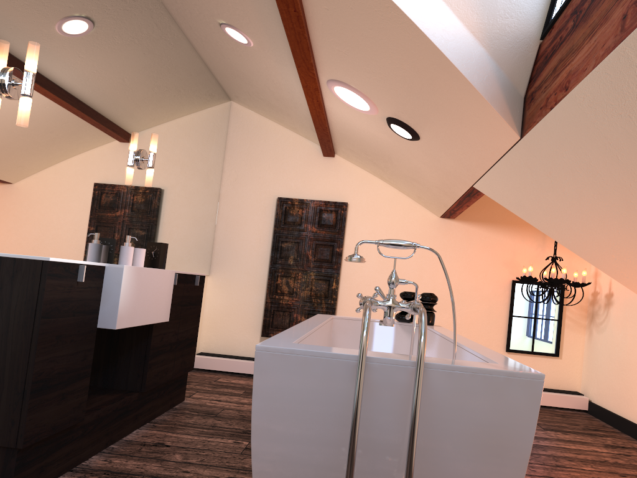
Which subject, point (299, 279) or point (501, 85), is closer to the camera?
point (501, 85)

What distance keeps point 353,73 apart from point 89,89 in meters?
1.34

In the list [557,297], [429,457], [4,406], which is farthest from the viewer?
[557,297]

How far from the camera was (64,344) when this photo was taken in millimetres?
2037

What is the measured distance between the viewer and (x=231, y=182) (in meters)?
5.17

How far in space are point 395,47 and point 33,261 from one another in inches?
65.6

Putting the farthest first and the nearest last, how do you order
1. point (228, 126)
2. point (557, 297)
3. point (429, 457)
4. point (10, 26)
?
point (228, 126), point (557, 297), point (10, 26), point (429, 457)

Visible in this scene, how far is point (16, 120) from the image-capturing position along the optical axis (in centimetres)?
219

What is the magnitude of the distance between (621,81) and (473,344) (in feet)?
3.75

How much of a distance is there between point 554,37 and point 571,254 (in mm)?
3158

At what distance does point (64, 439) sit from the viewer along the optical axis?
2173 millimetres

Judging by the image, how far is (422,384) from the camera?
153 cm

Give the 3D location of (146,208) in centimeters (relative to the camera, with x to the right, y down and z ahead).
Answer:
(-110, -33, 353)

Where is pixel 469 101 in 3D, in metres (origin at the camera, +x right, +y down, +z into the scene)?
(0.66, -0.69, 2.39)

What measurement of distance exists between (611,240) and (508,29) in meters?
0.94

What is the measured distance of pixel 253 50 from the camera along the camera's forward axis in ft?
11.5

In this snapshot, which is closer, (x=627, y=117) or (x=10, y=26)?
(x=627, y=117)

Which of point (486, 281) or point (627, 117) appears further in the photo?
point (486, 281)

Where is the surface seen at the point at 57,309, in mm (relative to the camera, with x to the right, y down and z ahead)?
(-930, 173, 1964)

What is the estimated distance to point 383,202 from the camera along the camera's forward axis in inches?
198

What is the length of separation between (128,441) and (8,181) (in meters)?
1.34

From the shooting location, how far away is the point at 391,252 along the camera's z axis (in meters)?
4.99

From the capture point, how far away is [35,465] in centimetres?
200
